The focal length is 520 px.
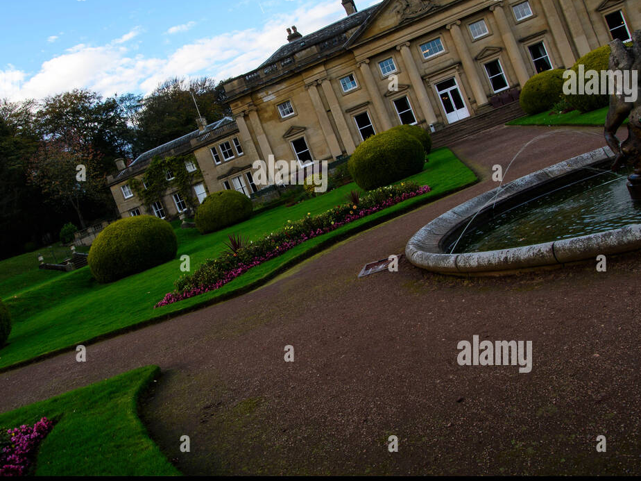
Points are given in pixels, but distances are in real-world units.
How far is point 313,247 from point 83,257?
26.9 meters

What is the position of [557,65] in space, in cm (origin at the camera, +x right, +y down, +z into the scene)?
(1561, -1159, 3479)

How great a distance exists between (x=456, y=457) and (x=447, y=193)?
37.4 feet

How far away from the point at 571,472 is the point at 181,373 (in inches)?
229

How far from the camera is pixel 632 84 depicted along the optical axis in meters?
7.30

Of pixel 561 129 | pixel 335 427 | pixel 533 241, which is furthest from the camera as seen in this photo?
pixel 561 129

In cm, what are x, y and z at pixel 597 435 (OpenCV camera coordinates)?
(180, 126, 362)

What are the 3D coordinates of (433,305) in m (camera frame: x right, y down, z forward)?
(1.46, 0.83, 6.99)

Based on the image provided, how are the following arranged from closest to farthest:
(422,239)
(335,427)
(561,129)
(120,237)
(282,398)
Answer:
(335,427) → (282,398) → (422,239) → (561,129) → (120,237)

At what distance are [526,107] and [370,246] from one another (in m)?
20.6

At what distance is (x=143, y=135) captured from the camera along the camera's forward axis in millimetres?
62233

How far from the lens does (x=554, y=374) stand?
4493 mm

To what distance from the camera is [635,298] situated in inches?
205

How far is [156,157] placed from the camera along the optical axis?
145ft

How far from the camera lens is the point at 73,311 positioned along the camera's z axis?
58.3ft

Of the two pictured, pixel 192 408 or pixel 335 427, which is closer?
pixel 335 427

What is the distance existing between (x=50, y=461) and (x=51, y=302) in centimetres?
1878

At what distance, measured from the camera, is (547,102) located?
27.3 meters

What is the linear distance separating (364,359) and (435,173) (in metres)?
14.7

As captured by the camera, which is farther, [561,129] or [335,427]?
[561,129]

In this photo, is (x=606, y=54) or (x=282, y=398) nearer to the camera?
(x=282, y=398)

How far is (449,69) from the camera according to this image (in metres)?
36.2

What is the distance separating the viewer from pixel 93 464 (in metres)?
5.26
